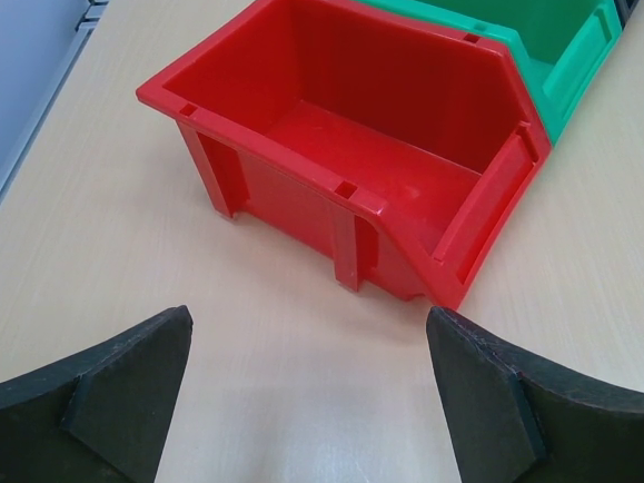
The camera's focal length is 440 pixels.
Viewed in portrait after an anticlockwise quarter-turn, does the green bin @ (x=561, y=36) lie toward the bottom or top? Top
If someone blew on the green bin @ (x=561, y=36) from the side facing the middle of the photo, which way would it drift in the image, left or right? Right
